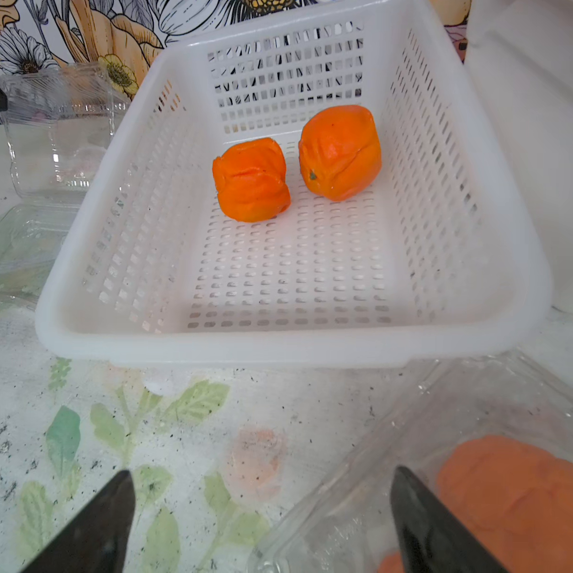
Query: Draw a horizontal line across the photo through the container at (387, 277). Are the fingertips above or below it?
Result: below
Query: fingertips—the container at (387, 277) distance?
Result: around 215 millimeters
